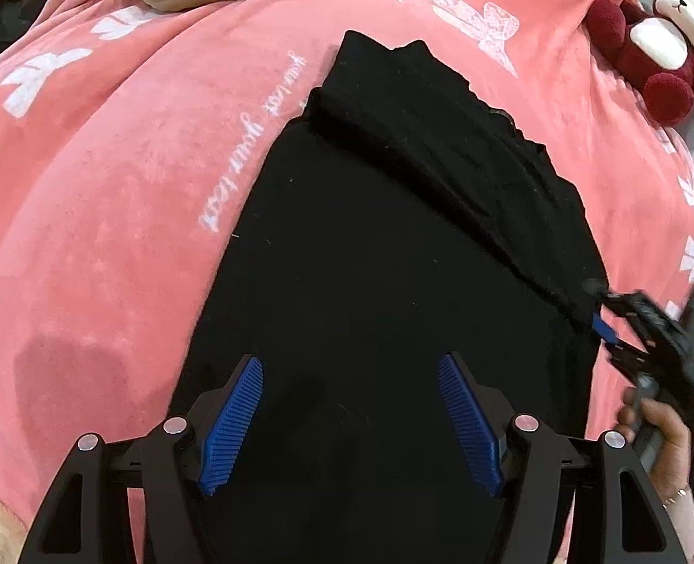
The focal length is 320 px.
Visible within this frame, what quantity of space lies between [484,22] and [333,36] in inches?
20.03

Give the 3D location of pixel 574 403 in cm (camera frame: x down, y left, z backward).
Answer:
(12.5, -23.0, -25.4)

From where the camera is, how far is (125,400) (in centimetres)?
14.2

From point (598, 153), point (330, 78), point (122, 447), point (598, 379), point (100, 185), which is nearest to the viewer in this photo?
point (122, 447)

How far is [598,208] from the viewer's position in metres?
0.475

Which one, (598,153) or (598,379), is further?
(598,153)

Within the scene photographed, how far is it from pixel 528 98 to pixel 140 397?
0.691 meters

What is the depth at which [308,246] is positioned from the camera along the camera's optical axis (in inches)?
7.34

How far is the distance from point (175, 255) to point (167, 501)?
0.153 metres

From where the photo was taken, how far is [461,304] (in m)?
0.219

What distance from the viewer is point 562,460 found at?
0.197 ft

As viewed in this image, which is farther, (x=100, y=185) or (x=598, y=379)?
(x=598, y=379)

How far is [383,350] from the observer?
18.8 cm

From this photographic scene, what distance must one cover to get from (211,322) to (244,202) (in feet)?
0.241

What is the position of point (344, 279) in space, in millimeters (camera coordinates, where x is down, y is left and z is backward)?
(-2, 1, -189)

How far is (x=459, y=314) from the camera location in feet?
0.708

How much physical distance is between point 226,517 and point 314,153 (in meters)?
0.227

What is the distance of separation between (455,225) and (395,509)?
0.205 metres

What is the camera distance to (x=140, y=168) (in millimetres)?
182

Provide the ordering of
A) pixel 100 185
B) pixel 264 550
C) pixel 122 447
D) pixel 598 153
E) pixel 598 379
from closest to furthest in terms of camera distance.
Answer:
1. pixel 122 447
2. pixel 264 550
3. pixel 100 185
4. pixel 598 379
5. pixel 598 153

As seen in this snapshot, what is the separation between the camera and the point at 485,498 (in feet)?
0.616

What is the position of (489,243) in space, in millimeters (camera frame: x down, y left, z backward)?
(-31, -116, -247)

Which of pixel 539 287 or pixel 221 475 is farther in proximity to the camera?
pixel 539 287
